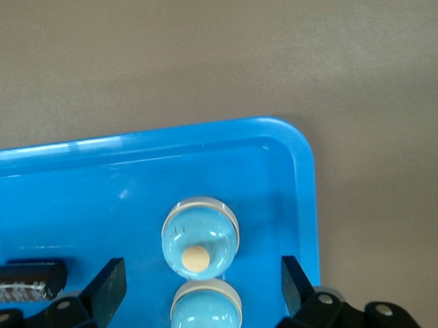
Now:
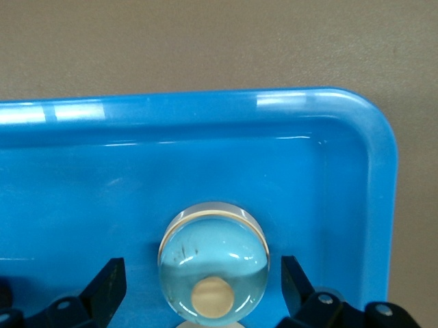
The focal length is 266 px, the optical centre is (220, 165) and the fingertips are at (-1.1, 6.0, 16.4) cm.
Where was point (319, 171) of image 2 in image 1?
[269, 169]
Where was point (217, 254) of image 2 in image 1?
[198, 231]
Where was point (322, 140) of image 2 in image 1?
[267, 148]
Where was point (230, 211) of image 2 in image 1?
[208, 202]
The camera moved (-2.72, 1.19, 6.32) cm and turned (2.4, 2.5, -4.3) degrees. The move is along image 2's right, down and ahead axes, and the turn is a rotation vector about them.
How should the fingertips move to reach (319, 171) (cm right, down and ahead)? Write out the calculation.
In image 1: (269, 169)
Lens distortion: small
With the camera's turn undone = (269, 169) rotated by (-2.4, -2.5, 4.3) degrees = (256, 183)
Shift in x = 256 - 319 = -63 px
Pixels from centre = 256 - 220 = 36 px
Depth = (focal length * move right - pixels from centre * move ahead) / shift = (266 * (-2.72) - 36 * 6.32) / (-63) = (-723.52 - 227.52) / (-63) = -951.04 / (-63) = 15.1 cm
Right of the camera = (x - centre x) * depth / focal length = (319 - 220) * 15.1 / 266 = 5.6 cm
Down from the camera = (y - centre y) * depth / focal length = (171 - 165) * 15.1 / 266 = 0.3 cm
From the fingertips = (right, down, depth) - fingertips = (5.6, 0.3, 15.1) - (-1.1, 6.0, 16.4) = (6.7, -5.7, -1.3) cm
Between the fingers? no
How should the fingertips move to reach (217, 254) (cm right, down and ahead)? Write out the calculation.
In image 1: (198, 231)
Lens distortion: small
With the camera's turn undone = (198, 231) rotated by (-2.4, -2.5, 4.3) degrees = (181, 241)
Shift in x = 181 - 217 = -36 px
Pixels from centre = 181 - 220 = -39 px
Depth = (focal length * move right - pixels from centre * move ahead) / shift = (266 * (-2.72) - (-39) * 6.32) / (-36) = (-723.52 - (-246.48)) / (-36) = -477.04 / (-36) = 13.3 cm
Right of the camera = (x - centre x) * depth / focal length = (217 - 220) * 13.3 / 266 = -0.2 cm
Down from the camera = (y - centre y) * depth / focal length = (254 - 165) * 13.3 / 266 = 4.5 cm
From the fingertips = (right, down, depth) - fingertips = (-0.2, 4.5, 13.3) - (-1.1, 6.0, 16.4) = (0.9, -1.5, -3.1) cm
Between the fingers? maybe
